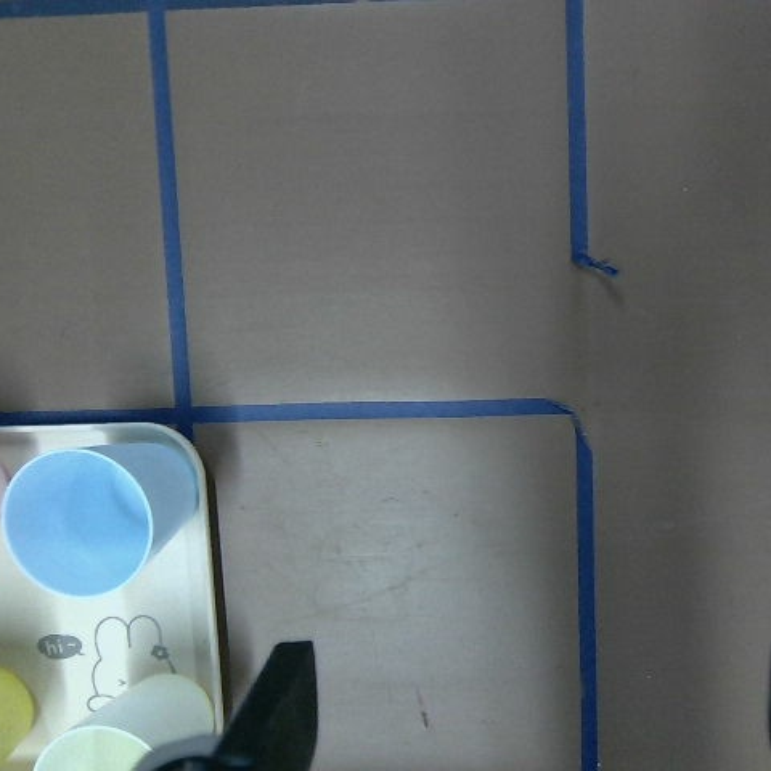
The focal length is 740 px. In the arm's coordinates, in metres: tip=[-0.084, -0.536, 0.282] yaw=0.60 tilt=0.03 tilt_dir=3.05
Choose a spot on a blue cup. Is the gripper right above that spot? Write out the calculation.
Blue cup: pixel (90, 513)
Spot straight below the gripper: (526, 444)
Error right in the image ≈ -0.254 m
Error up in the image ≈ -0.036 m
Image right, in the arm's axes = (cos(yaw), sin(yaw)) = (cos(0.60), sin(0.60)) = (0.825, 0.565)
Image up, in the arm's axes = (-sin(yaw), cos(yaw)) = (-0.565, 0.825)
Move = error right × image right + error up × image up = -0.254 × (0.825, 0.565) + (-0.036) × (-0.565, 0.825) = (-0.189, -0.173) m
New position = tip + move = (-0.084, -0.536) + (-0.189, -0.173) = (-0.273, -0.709) m
Distance to move = √((-0.189)² + (-0.173)²) = 0.256 m
Lined up (within 0.02 m)? 0.256 ≥ 0.02, so no
